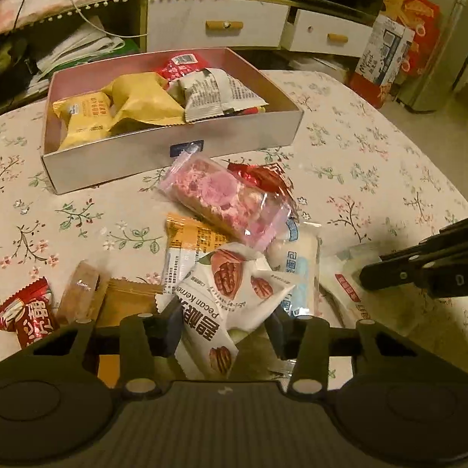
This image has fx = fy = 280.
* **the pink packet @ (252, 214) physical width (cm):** 4.0
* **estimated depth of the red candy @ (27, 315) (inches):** 5.4
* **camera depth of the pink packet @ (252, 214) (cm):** 19.7
